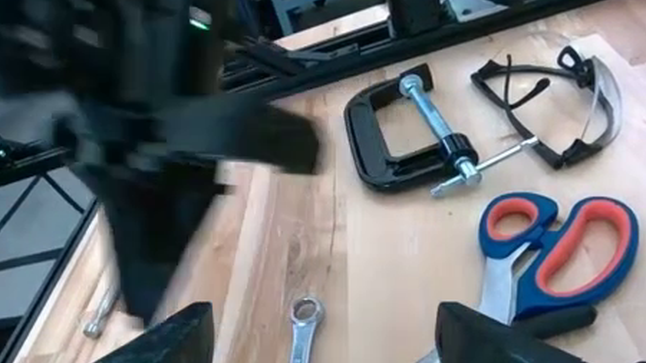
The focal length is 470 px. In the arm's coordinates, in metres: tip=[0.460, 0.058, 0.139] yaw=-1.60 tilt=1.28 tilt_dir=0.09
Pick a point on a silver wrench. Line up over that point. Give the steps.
Silver wrench: at (305, 329)
Going straight down, the gripper lands: below the picture
Error right in the picture ~ -0.048 m
Error up in the picture ~ 0.110 m
Picture right, in the arm's axes = (cos(yaw), sin(yaw)) = (cos(-1.60), sin(-1.60)) = (-0.029, -1.000)
Picture up, in the arm's axes = (-sin(yaw), cos(yaw)) = (1.000, -0.029)
Move = error right * picture right + error up * picture up = -0.048 * (-0.029, -1.000) + 0.110 * (1.000, -0.029) = (0.111, 0.045) m
Target = tip + move = (0.460, 0.058) + (0.111, 0.045) = (0.571, 0.103) m
Distance to move = sqrt(0.111**2 + 0.045**2) = 0.120 m
Already lined up (within 0.02 m)? 0.120 >= 0.02, so no
